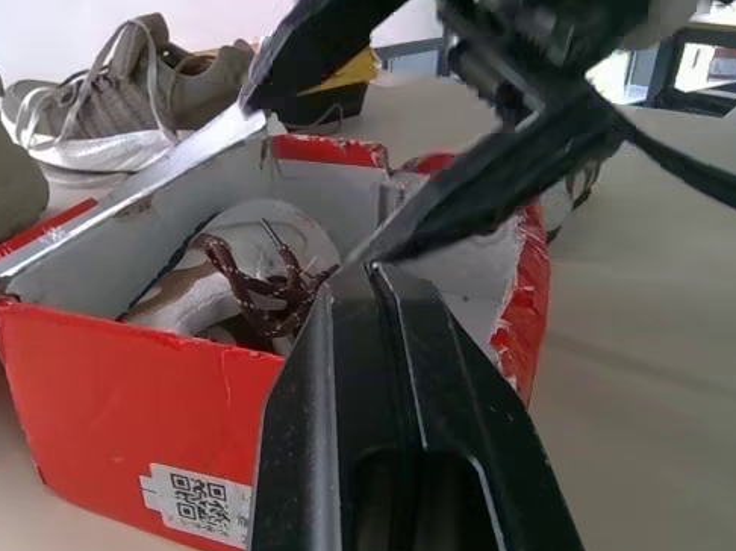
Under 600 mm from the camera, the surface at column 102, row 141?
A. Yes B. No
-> A
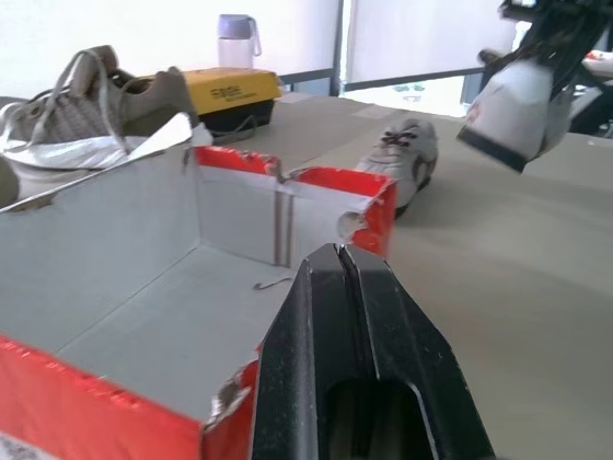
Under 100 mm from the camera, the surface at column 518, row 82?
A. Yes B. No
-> B
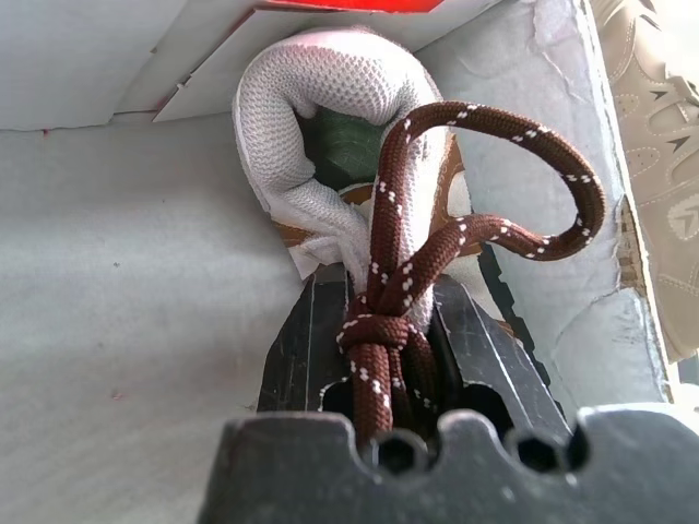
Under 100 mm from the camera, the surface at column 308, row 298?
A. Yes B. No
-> A
